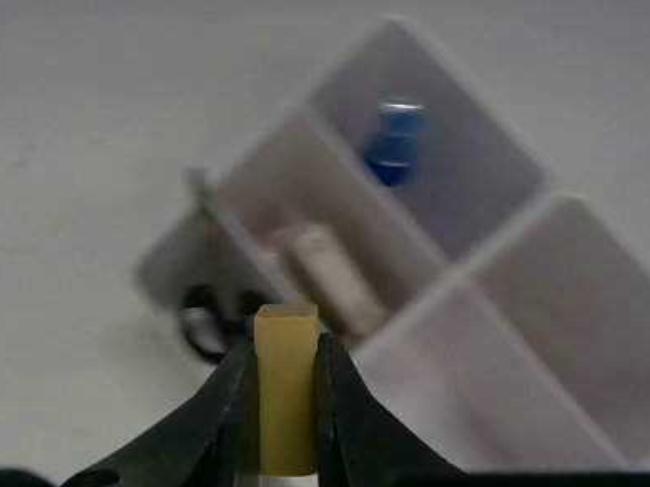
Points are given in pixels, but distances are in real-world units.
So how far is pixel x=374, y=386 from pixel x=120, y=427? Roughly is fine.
About 0.13 m.
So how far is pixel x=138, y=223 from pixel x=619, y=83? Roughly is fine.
About 0.30 m.
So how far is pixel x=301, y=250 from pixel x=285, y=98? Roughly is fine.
About 0.15 m.
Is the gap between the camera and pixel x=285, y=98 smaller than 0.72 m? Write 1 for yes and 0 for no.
1
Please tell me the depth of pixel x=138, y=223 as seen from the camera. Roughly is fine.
About 0.36 m.
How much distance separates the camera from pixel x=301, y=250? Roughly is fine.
That's 0.28 m.
